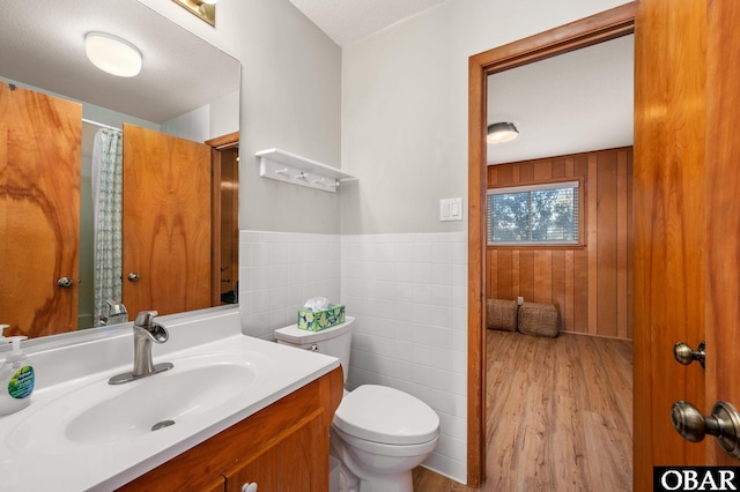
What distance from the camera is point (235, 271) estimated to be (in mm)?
1279

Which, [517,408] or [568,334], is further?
[568,334]

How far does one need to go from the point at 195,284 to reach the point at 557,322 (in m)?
3.99

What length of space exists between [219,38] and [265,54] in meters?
0.23

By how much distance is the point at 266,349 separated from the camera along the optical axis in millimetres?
1064

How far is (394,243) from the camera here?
1712mm

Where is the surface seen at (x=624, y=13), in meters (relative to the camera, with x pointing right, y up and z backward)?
(0.99, 0.90, -1.17)

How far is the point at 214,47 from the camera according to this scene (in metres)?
1.21

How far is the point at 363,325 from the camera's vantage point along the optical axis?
1.81m

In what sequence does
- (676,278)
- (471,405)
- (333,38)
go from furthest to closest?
(333,38) > (471,405) > (676,278)

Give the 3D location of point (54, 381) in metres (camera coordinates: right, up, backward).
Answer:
(-0.82, -0.35, -0.79)

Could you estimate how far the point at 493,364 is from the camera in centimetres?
292

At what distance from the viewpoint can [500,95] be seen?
8.01 ft

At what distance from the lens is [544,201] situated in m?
4.09

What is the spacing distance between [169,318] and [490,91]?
2.58 m

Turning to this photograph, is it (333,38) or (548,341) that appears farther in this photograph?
(548,341)

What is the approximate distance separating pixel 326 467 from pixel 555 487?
125 cm

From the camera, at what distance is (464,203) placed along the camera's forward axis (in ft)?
4.88

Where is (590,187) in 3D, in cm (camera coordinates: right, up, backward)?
(274, 73, -378)

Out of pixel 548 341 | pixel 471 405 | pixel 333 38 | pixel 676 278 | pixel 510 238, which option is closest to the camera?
pixel 676 278

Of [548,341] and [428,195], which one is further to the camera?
[548,341]

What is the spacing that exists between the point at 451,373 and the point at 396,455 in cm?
53

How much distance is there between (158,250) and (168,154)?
0.35 metres
